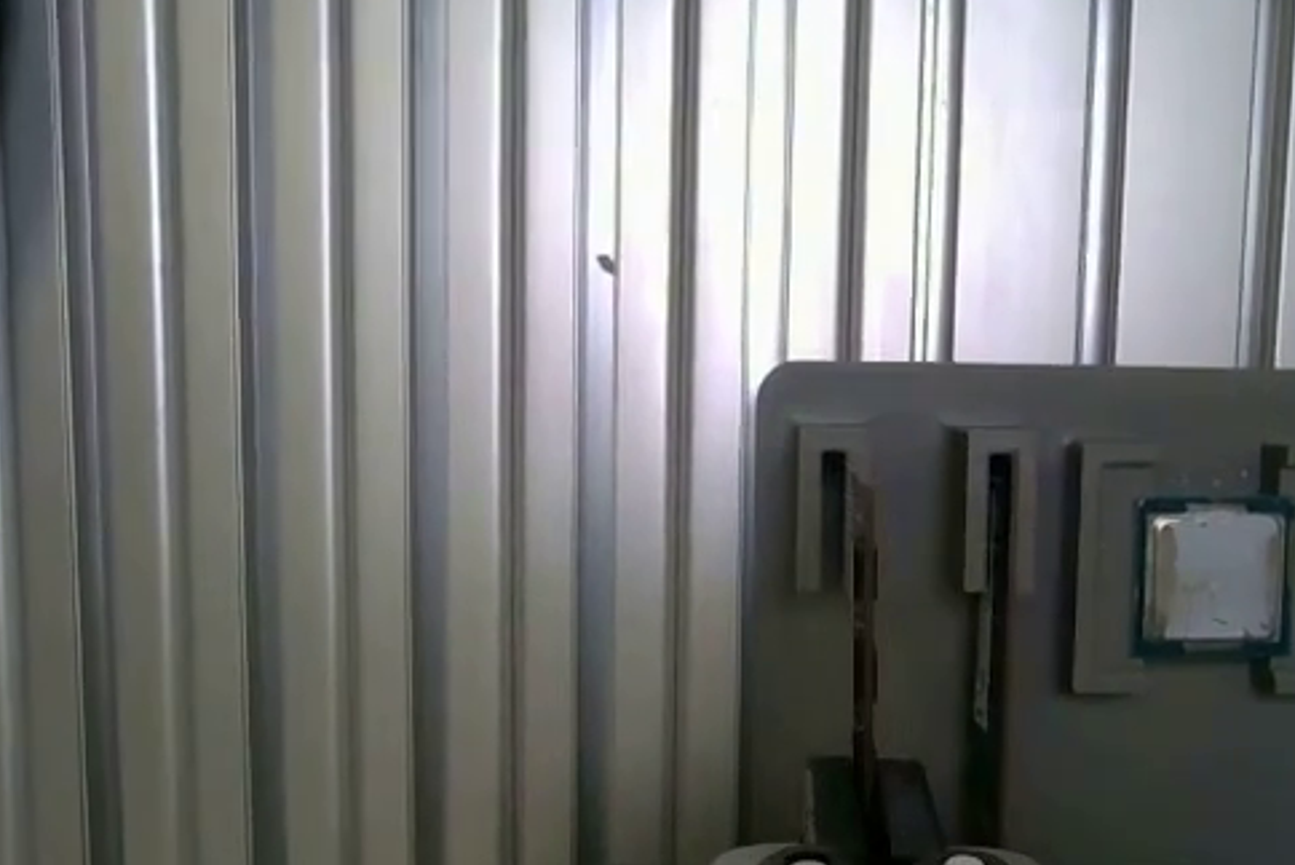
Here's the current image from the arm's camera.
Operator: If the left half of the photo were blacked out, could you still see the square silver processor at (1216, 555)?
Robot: yes
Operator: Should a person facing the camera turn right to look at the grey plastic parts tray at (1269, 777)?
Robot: no
